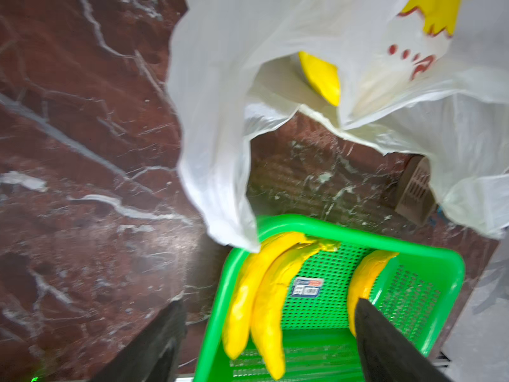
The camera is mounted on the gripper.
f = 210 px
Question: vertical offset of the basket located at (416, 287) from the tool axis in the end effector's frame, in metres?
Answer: Move 0.219 m down.

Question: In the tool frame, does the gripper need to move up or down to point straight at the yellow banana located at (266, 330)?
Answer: Shift down.

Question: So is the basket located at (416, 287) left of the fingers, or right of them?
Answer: For the basket located at (416, 287), it's right.

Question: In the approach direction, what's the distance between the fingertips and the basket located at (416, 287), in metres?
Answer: Looks like 0.196 m.

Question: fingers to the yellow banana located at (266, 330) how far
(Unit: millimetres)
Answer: It's 196 mm.

